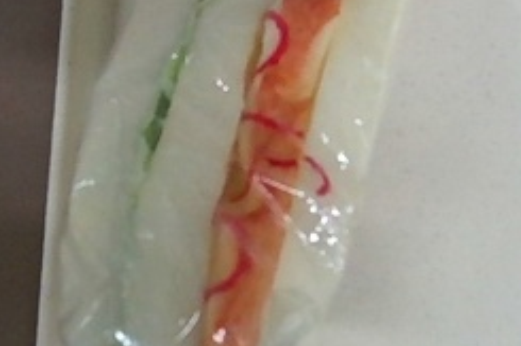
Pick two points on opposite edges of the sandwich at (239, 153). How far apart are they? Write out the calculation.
True span: about 4.7 cm
Edges: (88, 117), (363, 184)
Apparent span = sqrt((363 - 88)^2 + (184 - 117)^2) = 283 px
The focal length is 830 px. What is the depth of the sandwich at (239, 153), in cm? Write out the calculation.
Distance from the camera = focal length * true span / apparent span = 830 * 4.7 / 283 = 13.8 cm
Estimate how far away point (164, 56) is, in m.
0.144
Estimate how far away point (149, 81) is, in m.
0.142
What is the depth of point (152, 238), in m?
0.124
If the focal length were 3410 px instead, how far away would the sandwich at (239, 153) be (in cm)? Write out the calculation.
Distance from the camera = focal length * true span / apparent span = 3410 * 4.7 / 283 = 56.6 cm
